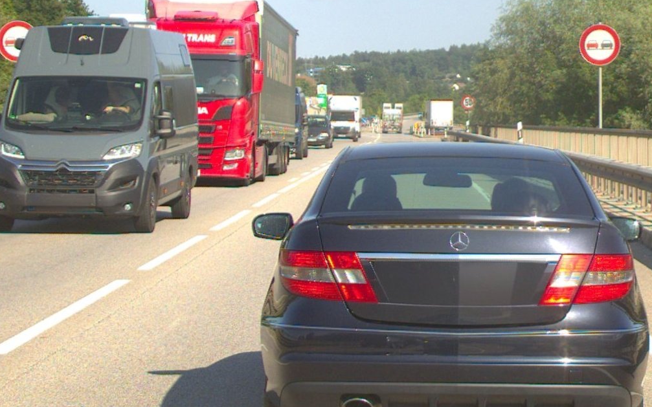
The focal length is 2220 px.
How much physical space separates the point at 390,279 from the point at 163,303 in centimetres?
922

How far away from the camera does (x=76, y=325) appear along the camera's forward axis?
15954 millimetres

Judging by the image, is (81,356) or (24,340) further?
(24,340)

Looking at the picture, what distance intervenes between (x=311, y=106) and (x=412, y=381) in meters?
52.1

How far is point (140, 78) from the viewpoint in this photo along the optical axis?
29312 millimetres

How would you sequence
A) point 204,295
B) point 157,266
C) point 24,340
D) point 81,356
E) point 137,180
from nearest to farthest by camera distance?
1. point 81,356
2. point 24,340
3. point 204,295
4. point 157,266
5. point 137,180

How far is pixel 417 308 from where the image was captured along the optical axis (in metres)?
8.76

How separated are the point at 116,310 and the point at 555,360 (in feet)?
29.3

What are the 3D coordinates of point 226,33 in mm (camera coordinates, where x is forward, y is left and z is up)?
(46819, 2101, 3552)

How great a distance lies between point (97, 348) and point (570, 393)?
6.22 metres

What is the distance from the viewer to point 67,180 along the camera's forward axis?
28.0 meters

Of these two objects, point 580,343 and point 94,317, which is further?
point 94,317

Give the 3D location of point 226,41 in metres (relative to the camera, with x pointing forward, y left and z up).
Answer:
(46.80, 2.09, 3.40)

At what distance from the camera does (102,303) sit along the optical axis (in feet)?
58.0

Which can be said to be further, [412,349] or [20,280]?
[20,280]

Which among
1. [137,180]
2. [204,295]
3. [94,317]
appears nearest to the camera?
[94,317]

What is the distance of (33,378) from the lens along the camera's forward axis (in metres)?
12.8

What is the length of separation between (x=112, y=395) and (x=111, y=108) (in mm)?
20109

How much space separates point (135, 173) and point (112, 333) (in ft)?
41.5

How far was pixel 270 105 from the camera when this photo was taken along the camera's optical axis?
4700cm

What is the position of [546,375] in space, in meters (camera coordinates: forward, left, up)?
(8.63, -0.86, -0.67)

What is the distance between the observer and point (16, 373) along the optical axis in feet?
42.7

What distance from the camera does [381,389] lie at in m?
8.67
